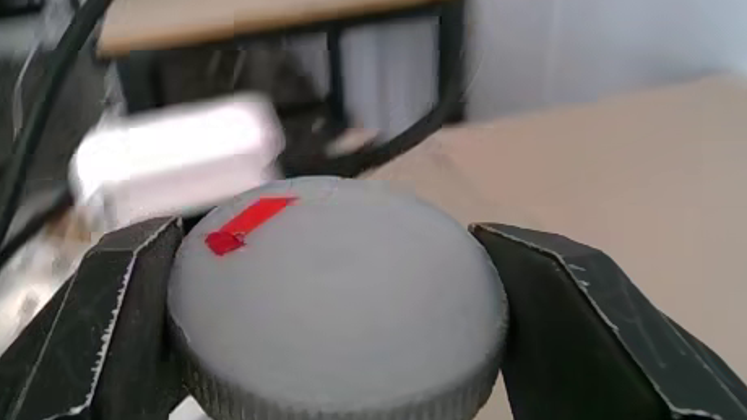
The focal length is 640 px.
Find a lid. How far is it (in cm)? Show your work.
Position in the image: (338, 313)
Opposite edges: (171, 321), (507, 321)
Size in pixels = 507 − 171 = 336 px
Physical size ≈ 4.5 cm
Depth = focal length × physical size ÷ size in pixels = 640 × 4.5 ÷ 336 = 8.6 cm
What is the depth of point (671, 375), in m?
0.062
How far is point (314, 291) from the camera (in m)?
0.089
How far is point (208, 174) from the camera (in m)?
0.139
